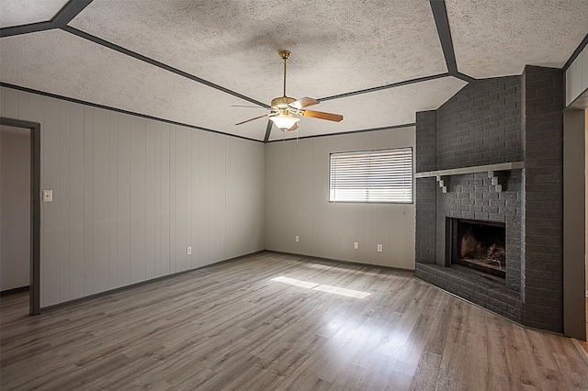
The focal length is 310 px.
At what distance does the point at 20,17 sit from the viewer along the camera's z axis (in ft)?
8.15

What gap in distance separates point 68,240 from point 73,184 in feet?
2.25

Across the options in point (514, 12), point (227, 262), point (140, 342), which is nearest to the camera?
point (514, 12)

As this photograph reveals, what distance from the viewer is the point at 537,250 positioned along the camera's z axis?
317cm

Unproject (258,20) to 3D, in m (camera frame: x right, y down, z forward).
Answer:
(-0.31, -1.53, 2.68)

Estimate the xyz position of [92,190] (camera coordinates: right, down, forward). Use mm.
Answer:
(-2641, -66, 4004)

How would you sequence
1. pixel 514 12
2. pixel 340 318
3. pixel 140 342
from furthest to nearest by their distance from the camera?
pixel 340 318
pixel 140 342
pixel 514 12

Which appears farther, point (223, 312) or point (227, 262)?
point (227, 262)

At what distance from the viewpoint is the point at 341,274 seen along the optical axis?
5.21 m

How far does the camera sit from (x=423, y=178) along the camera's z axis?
4922mm

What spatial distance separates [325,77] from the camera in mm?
3934

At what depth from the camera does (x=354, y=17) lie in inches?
104

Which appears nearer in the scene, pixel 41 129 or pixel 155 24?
pixel 155 24

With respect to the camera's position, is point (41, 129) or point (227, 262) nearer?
point (41, 129)

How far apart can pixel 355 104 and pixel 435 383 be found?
3862 mm

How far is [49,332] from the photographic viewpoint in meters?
3.06

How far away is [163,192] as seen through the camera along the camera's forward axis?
193 inches

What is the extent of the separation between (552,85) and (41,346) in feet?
18.3

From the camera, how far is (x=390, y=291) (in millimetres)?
4320

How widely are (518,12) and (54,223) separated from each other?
5103mm

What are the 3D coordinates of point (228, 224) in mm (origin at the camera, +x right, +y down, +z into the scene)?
(-1317, 580, 6129)

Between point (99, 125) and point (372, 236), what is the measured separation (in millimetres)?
4684

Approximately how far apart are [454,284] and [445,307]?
531 mm
